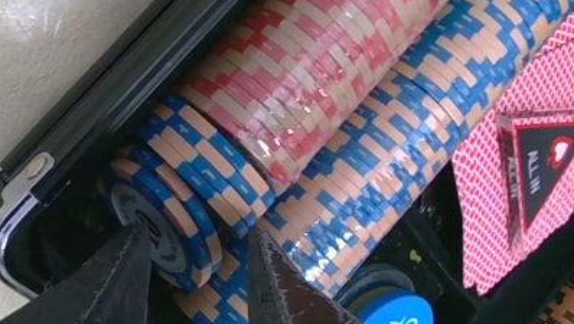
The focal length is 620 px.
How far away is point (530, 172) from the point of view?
24.5 cm

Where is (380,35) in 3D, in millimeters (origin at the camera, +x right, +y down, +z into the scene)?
(22, -31, 152)

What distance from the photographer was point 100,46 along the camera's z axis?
160mm

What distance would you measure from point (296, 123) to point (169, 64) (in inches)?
1.31

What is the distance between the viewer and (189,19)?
5.33 inches

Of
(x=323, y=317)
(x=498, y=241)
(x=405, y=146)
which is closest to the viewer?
(x=323, y=317)

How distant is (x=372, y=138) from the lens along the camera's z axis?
0.175 metres

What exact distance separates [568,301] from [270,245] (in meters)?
0.233

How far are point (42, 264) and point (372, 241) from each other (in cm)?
9.1

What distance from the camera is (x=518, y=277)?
314 mm

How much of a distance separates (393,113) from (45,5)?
9.7cm

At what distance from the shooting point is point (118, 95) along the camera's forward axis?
131 mm

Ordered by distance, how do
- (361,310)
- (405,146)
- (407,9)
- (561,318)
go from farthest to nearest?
(561,318)
(361,310)
(405,146)
(407,9)

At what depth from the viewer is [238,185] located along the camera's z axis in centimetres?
14.3

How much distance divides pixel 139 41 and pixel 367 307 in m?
0.140

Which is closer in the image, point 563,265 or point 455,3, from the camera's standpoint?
point 455,3

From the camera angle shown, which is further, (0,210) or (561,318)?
(561,318)

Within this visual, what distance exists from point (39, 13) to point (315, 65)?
6.9cm

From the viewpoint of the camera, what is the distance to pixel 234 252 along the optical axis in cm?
16.2

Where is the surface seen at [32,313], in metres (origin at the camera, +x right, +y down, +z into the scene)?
(-0.038, 0.022, 0.090)

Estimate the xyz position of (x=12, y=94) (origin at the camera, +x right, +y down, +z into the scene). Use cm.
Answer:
(-7.0, -1.7, 15.1)

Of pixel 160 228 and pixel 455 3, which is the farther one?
pixel 455 3

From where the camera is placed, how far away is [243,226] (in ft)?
0.490
